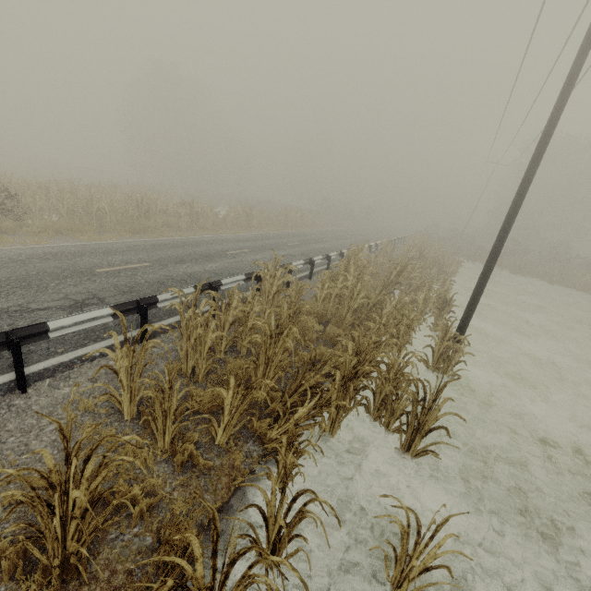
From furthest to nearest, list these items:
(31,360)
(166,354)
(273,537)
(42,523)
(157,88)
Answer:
(157,88)
(166,354)
(31,360)
(273,537)
(42,523)

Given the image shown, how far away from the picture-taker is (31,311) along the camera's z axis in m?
6.12

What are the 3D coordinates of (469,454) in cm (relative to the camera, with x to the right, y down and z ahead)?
(336, 308, 571)

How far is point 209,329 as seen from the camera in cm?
522

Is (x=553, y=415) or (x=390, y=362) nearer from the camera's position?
(x=390, y=362)

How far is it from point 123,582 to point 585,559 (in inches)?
238

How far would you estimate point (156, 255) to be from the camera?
1144 centimetres

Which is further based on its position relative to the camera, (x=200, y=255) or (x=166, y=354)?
(x=200, y=255)

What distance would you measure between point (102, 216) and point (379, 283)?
15131 millimetres

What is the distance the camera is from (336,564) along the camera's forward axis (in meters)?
3.56

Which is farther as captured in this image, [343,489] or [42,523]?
[343,489]

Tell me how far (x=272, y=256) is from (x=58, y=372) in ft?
36.0

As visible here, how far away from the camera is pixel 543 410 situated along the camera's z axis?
7777 mm

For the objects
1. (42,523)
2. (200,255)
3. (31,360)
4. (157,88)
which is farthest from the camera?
(157,88)

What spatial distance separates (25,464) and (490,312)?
19174mm

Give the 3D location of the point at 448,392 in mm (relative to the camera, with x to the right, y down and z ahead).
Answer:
(3952, 2519, 7641)

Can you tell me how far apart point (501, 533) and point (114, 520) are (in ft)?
17.0

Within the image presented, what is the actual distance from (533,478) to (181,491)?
20.2ft

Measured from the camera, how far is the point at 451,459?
550 centimetres

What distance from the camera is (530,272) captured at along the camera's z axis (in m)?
29.8

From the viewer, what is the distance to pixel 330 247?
20.8m
